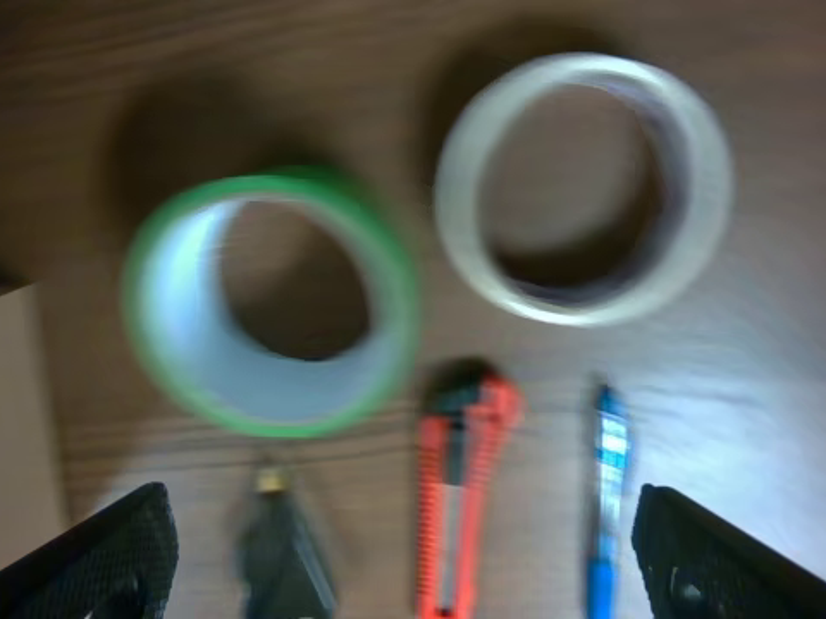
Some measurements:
**Question:** In photo terms, if a rope tied to the green roll at (267, 394) is pulled leftwards, does the green roll at (267, 394) move away from the centre or toward the centre?
**Answer:** away from the centre

**Question:** If this photo were cropped to just its right half, would most of the white roll at (665, 265) survive the crop?
**Answer:** yes

**Question:** Would cropping away the left half of the photo leave the white roll at (665, 265) in it?
**Answer:** yes

